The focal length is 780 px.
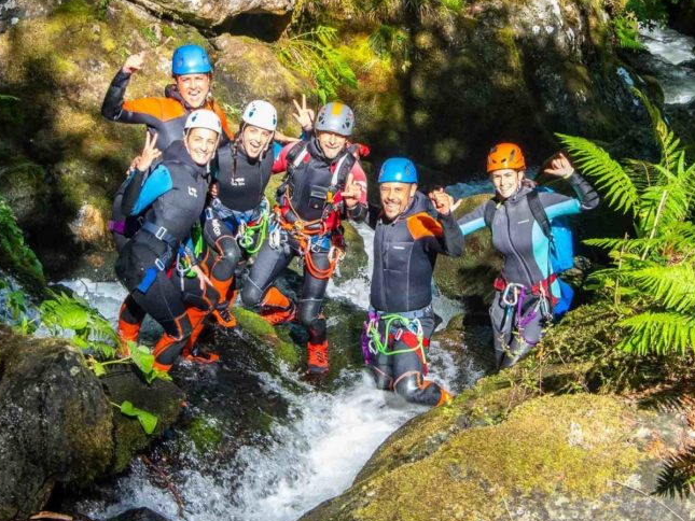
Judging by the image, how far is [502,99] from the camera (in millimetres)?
13848

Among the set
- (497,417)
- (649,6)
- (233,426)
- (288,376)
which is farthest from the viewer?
(649,6)

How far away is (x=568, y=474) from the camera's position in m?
3.38

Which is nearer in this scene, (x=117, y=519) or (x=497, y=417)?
(x=497, y=417)

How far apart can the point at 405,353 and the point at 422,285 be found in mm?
665

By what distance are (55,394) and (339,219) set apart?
3902 millimetres

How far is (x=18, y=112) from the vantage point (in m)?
10.0

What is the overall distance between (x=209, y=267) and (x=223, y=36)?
552 centimetres

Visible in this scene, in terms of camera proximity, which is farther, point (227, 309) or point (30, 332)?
point (227, 309)

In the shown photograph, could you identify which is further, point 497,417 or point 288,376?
point 288,376

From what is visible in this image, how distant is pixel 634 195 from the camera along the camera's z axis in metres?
4.91

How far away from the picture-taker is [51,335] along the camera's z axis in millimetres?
5720

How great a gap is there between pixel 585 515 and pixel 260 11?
34.6ft

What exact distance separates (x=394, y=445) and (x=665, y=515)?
1567 millimetres

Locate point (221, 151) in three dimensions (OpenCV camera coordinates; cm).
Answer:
(-122, -106, 758)

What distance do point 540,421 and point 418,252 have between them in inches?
148

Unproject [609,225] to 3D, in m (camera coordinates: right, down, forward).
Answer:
(3.09, -0.41, 9.11)

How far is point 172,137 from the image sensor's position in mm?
7484

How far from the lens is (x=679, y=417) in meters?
3.53

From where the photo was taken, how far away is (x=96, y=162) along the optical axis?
393 inches

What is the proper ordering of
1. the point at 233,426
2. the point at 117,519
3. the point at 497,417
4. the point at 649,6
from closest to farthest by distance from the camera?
the point at 497,417, the point at 117,519, the point at 233,426, the point at 649,6

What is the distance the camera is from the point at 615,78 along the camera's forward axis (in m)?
16.2

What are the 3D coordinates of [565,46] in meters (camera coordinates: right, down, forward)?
(4.20, -4.13, 14.93)
